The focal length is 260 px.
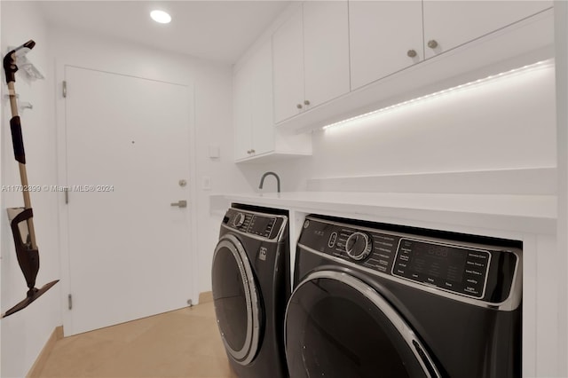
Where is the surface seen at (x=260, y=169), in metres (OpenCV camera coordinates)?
(-0.25, -0.21, 2.76)

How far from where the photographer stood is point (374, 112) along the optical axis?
1.57m

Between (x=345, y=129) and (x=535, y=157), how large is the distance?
1014 mm

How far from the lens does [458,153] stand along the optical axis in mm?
1222

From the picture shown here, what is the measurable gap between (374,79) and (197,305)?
2.37 metres

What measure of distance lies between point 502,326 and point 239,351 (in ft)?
3.64

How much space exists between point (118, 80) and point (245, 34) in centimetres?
112

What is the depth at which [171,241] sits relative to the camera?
92.8 inches

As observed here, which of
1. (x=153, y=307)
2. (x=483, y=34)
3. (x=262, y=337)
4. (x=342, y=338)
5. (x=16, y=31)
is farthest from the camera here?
(x=153, y=307)

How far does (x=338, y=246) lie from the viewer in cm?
78

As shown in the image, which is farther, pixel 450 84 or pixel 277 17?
pixel 277 17

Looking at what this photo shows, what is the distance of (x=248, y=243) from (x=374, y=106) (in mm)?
1049

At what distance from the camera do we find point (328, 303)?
0.73m

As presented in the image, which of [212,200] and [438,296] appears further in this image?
[212,200]

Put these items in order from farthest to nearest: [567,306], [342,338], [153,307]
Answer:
[153,307] → [342,338] → [567,306]

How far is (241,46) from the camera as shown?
2303 millimetres

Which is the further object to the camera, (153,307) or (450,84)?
(153,307)

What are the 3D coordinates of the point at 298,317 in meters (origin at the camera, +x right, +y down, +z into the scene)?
(0.05, 0.41, 0.83)

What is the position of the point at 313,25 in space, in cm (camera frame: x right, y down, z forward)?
(17, -96, 152)

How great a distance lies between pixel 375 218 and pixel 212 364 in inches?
60.1

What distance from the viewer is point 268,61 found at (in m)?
2.03

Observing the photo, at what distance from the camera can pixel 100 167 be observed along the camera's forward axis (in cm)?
208

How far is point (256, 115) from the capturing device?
2209 mm
